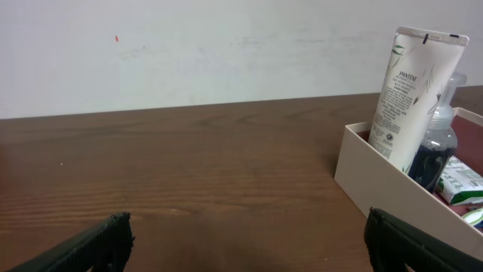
the green-and-white packet @ 460,184 from gripper fingertips - 34.5 centimetres
horizontal and vertical TCP correction for the green-and-white toothpaste tube @ 426,51 - Right: 16.8 centimetres / up: 4.4 centimetres
